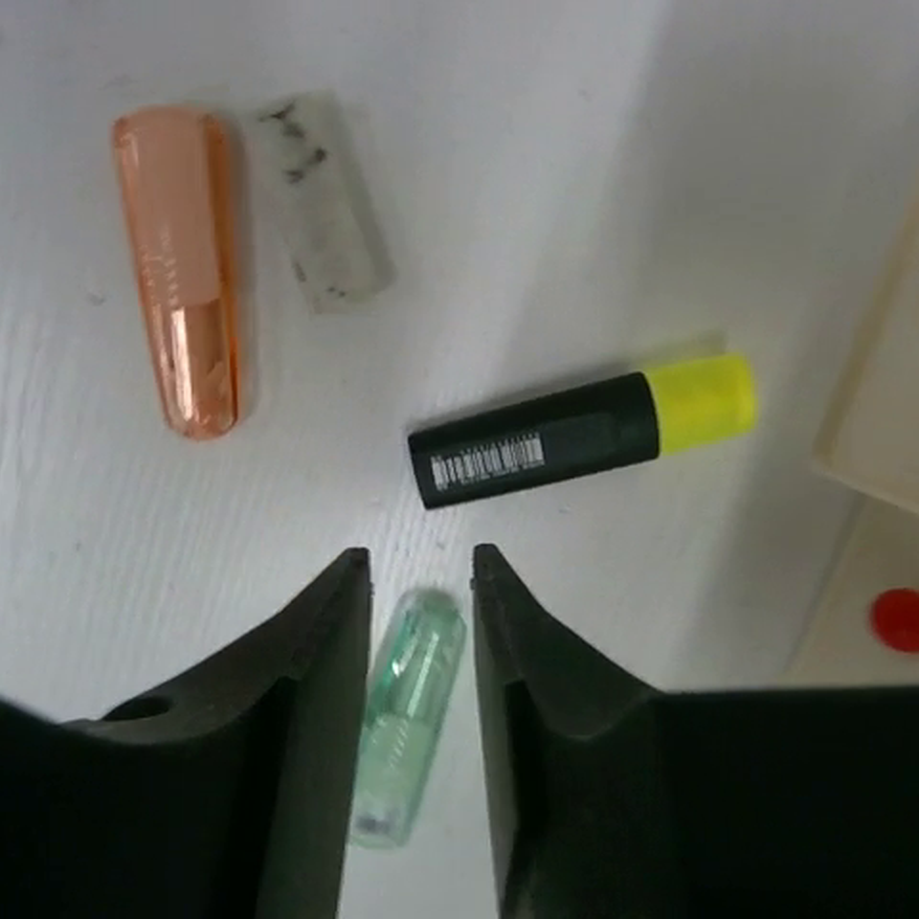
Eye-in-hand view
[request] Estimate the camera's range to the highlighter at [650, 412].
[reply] 22.2 cm
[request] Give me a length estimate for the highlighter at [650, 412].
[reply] 10.7 cm
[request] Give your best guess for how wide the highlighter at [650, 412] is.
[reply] 2.5 cm
